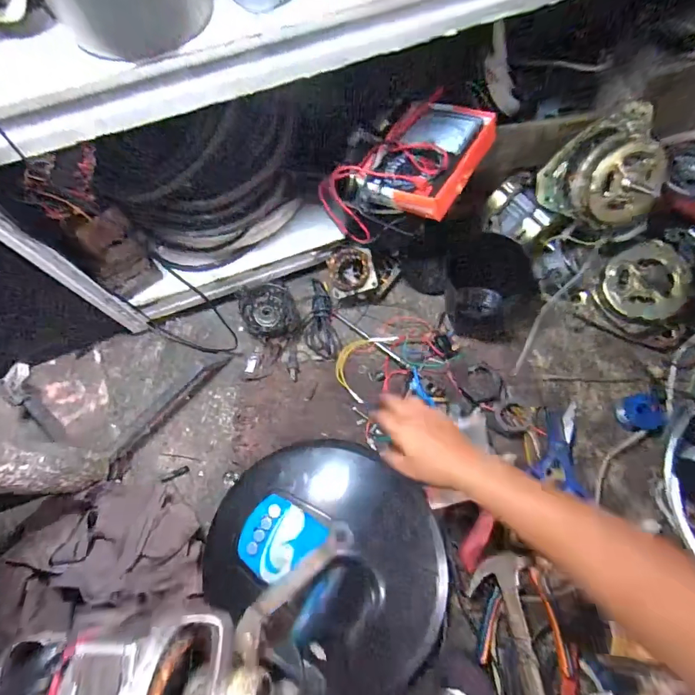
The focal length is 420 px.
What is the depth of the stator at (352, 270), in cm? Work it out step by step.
Endpoints: (344, 247), (356, 295)
Real size ≈ 8.4 cm
Apparent size = √((356 − 344)² + (295 − 247)²) = 49 px
Depth = focal length × real size / apparent size = 420 × 8.4 / 49 = 72.0 cm
